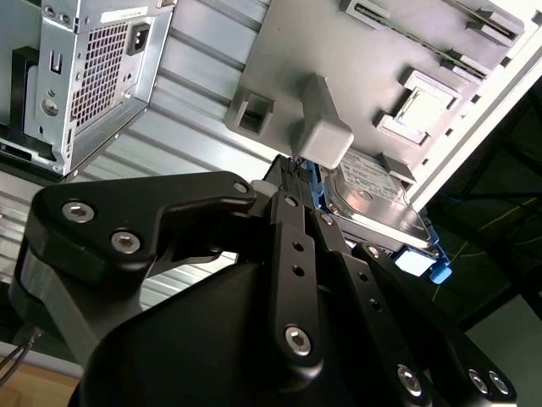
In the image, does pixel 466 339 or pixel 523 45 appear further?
pixel 523 45

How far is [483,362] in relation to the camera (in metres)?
0.09

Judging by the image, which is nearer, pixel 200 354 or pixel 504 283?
pixel 200 354

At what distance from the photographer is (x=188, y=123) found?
1.190 feet

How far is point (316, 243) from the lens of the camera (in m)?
0.12

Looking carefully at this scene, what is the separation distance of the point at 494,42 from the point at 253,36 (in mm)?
218

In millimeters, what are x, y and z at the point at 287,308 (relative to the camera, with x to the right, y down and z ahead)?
(4, 22, 71)

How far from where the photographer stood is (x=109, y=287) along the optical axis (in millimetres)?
69

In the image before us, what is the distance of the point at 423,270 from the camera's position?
0.26m

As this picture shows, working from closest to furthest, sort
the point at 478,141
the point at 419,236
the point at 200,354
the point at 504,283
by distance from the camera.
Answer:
1. the point at 200,354
2. the point at 419,236
3. the point at 478,141
4. the point at 504,283

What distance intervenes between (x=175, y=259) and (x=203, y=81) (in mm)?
280

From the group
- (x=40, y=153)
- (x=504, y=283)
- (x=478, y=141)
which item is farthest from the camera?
(x=504, y=283)

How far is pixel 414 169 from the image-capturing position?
1.238 ft

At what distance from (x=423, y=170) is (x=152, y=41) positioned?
317 mm

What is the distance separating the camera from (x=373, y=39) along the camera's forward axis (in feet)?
1.00

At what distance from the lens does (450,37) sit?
301mm

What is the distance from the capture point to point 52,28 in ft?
0.53

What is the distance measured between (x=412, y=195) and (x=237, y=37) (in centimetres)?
26.8

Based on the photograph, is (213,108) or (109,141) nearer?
(109,141)

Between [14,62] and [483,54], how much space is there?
1.192 feet

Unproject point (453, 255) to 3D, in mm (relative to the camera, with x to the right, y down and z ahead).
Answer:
(814, 237, 1472)

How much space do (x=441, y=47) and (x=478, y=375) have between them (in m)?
0.31

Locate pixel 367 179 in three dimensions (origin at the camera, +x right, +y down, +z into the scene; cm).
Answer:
(8.9, -2.1, 30.3)
